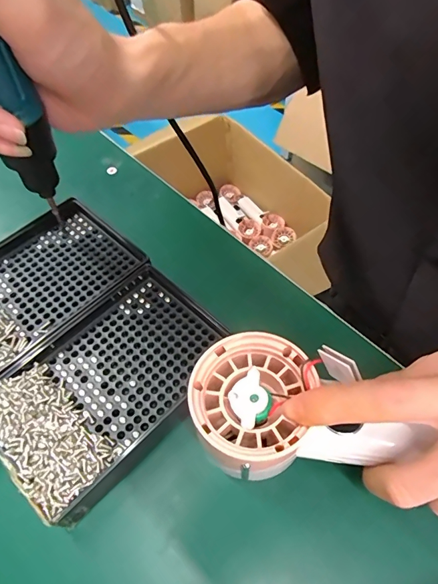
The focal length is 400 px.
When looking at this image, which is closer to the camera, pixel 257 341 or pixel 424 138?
pixel 257 341

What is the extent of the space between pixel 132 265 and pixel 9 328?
0.288ft

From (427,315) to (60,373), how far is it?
0.800 feet

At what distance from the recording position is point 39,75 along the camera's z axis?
198 mm

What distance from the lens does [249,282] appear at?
0.306 metres

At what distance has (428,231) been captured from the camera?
9.98 inches

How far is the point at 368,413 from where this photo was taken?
156 mm

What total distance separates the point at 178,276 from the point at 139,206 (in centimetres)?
7.1

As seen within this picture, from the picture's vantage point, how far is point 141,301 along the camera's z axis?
0.269 m

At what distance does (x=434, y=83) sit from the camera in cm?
20.8

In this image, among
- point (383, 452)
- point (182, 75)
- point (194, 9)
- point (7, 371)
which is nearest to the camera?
point (383, 452)

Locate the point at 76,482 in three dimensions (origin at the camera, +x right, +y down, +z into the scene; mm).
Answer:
(-72, 97, 200)

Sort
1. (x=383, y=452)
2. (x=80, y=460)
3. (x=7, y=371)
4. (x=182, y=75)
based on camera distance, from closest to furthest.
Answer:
(x=383, y=452) < (x=80, y=460) < (x=7, y=371) < (x=182, y=75)

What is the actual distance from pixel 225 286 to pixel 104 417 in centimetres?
13.2

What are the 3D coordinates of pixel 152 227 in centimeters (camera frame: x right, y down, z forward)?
(-5.4, -5.1, 33.2)

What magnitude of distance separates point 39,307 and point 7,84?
0.128m

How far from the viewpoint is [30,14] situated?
170mm

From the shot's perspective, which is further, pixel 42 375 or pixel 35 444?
pixel 42 375

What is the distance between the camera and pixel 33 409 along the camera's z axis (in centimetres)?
22.4

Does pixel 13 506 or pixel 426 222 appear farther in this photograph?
pixel 426 222

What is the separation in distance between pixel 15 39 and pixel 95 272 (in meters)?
0.140

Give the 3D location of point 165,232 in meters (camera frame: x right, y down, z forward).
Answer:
(-0.043, -0.047, 0.330)

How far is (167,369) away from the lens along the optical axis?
0.240 metres
